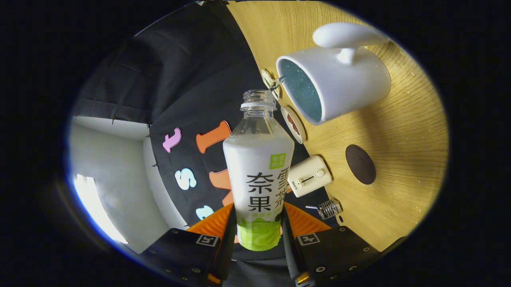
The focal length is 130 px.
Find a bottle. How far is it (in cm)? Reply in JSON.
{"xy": [258, 144], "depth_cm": 8.2}
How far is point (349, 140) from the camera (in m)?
0.184
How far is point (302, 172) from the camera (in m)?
0.374
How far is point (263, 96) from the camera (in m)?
0.094
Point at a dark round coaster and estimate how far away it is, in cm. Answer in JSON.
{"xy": [359, 160], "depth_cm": 17.0}
